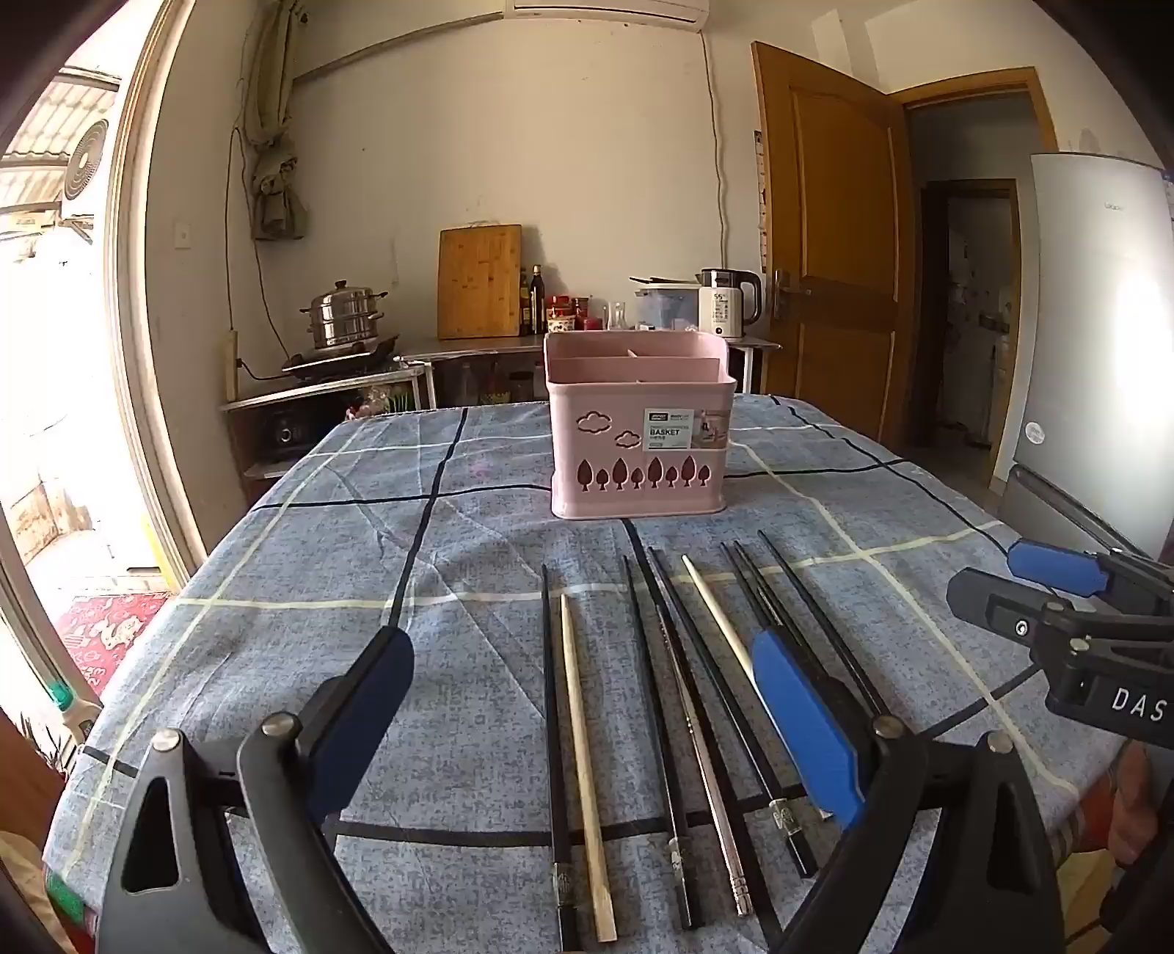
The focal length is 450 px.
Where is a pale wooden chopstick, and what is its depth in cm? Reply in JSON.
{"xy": [579, 734], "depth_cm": 18.2}
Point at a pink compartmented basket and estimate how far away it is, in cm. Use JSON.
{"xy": [637, 426], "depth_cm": 33.7}
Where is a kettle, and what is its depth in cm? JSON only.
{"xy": [726, 301], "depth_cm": 124.9}
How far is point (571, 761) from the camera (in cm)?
17.1
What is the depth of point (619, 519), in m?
0.362
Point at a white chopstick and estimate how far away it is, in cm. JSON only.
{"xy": [717, 616], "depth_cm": 24.8}
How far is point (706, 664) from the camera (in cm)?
21.8
